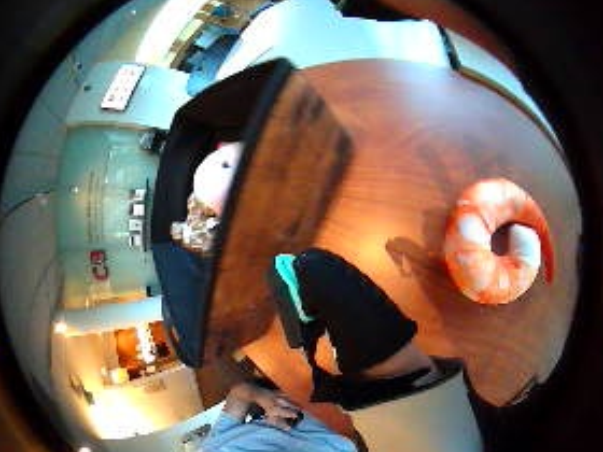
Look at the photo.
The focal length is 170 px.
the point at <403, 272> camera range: 0.15m.
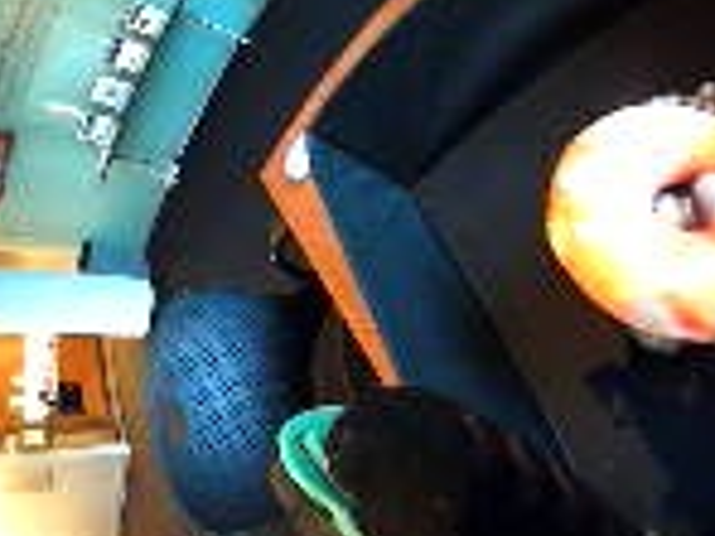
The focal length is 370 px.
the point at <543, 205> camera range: 0.27m.
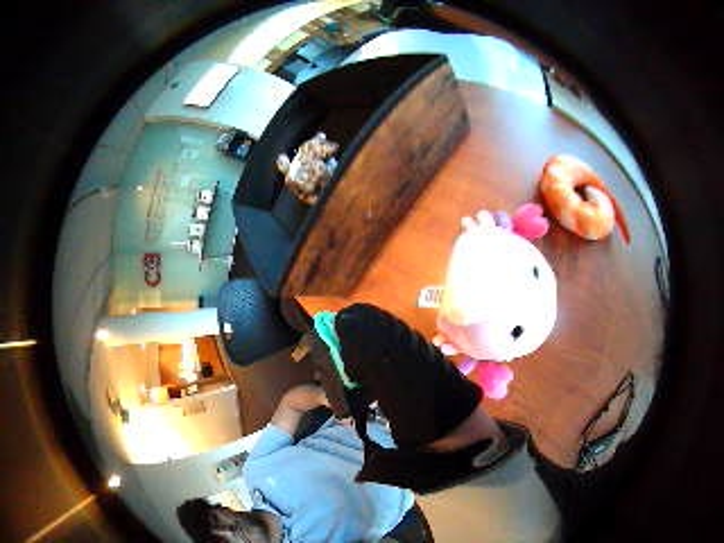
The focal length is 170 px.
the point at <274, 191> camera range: 0.39m.
